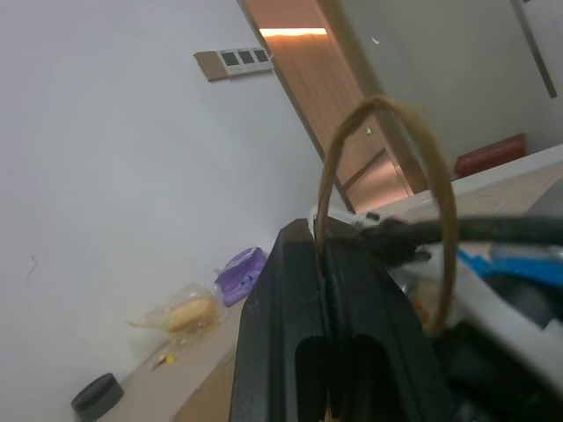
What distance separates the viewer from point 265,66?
1.076 m

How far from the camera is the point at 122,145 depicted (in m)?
0.774

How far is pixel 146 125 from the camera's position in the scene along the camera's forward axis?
2.649 ft

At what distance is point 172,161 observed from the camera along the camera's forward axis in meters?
0.827

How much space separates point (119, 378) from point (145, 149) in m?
0.482

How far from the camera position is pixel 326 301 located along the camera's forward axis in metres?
0.068

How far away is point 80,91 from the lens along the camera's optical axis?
2.495 feet

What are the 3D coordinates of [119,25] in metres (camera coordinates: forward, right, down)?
(0.805, -0.385, -0.439)

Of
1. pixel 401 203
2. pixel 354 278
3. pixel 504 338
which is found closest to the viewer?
pixel 354 278

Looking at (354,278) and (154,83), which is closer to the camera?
(354,278)

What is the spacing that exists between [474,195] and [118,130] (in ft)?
2.434

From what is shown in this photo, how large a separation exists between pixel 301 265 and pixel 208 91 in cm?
96.2

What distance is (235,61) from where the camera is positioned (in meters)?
0.979

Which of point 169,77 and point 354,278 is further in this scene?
point 169,77

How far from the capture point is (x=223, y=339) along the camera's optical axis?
562 mm

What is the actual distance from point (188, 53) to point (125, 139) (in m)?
0.312

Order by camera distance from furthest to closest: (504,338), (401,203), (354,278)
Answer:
(401,203), (504,338), (354,278)

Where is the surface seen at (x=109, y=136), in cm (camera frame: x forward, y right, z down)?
(76.7, -38.6, -16.6)

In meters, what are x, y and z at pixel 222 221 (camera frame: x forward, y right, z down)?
(0.889, -0.154, 0.028)

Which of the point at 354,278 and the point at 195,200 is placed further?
the point at 195,200

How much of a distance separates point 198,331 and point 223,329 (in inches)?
2.34

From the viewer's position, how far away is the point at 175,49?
0.887 m

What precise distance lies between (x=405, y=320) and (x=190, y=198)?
0.820 m
